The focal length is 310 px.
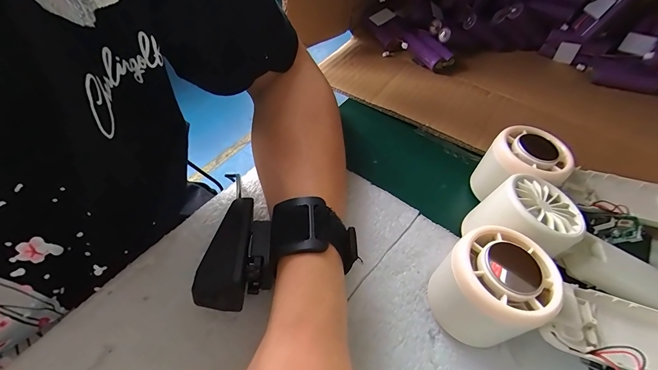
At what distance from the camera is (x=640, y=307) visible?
0.191 m

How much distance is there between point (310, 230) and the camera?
6.73 inches

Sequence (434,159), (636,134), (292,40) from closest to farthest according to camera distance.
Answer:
(292,40) < (434,159) < (636,134)

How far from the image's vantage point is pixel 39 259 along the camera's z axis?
20.2 centimetres

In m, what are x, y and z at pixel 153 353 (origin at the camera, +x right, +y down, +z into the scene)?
(-0.105, 0.101, 0.187)

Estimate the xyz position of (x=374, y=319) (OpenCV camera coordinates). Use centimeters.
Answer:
(3.0, 8.7, 20.1)

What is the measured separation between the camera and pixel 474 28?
1.249 feet

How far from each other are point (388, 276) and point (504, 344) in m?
0.079

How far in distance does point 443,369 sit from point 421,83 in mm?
291

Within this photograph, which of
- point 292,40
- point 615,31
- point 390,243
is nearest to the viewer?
point 390,243

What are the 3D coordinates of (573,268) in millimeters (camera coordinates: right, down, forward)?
(161, 55, 205)

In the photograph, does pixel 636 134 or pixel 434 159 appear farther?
pixel 636 134

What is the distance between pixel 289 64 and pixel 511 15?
299mm

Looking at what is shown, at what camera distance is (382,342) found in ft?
0.635

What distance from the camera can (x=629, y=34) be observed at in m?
0.363

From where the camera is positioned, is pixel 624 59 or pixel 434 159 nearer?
pixel 434 159

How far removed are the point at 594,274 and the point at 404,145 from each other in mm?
178

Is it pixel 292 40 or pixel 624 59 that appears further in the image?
pixel 624 59

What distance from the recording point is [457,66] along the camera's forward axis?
1.254 ft

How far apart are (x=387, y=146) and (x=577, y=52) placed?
28.5cm

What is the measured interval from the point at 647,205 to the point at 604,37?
241 mm

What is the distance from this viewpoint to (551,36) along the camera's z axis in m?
0.384

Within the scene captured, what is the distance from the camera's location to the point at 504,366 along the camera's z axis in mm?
186
